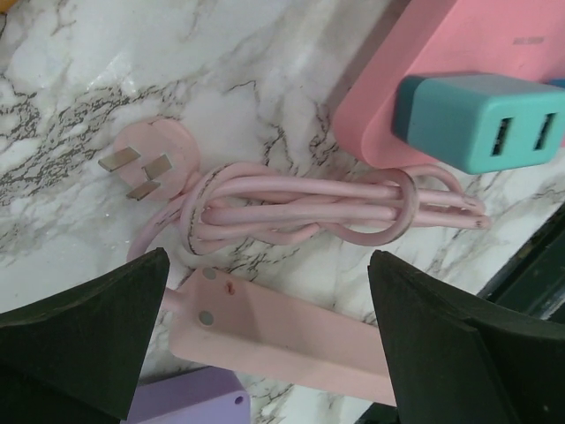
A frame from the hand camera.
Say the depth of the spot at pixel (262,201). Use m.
0.184 m.

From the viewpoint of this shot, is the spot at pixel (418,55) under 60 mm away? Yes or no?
No.

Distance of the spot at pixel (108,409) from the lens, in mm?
98 mm.

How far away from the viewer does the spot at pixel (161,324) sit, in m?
0.211 m.

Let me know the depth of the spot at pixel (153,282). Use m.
0.133 m.

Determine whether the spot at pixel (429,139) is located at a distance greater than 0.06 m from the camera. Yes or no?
Yes.

